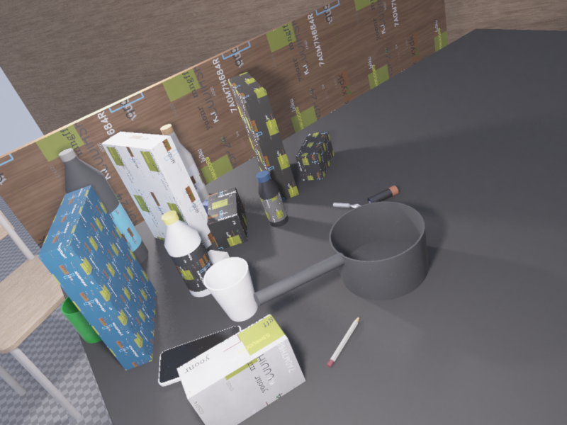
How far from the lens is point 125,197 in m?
1.386

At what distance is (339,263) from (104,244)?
421 mm

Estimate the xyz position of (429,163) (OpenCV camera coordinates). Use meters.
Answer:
(0.357, -0.121, 1.111)

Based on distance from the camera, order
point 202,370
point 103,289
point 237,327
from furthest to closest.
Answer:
point 237,327 → point 103,289 → point 202,370

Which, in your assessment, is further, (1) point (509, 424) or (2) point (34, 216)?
(2) point (34, 216)

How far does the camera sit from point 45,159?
1.228 metres

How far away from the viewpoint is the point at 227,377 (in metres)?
0.635

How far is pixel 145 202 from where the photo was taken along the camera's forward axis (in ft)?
3.583

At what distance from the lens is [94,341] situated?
3.030 ft

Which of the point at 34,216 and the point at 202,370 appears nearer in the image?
the point at 202,370

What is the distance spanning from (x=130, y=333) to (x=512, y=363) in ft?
2.006

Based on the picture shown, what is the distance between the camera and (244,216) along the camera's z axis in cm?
111.8

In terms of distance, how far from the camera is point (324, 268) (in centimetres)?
76.6

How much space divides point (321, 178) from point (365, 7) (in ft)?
2.694

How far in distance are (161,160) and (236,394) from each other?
508 mm

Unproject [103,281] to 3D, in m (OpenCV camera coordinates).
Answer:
(-0.299, 0.115, 0.755)

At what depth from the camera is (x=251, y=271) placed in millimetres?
967

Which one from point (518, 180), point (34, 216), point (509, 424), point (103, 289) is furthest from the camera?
point (34, 216)

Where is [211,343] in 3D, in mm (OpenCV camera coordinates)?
(-131, 237, 822)

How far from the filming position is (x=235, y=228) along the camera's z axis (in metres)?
1.037

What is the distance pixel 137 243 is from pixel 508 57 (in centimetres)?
129.0

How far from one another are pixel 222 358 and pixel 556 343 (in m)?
0.478
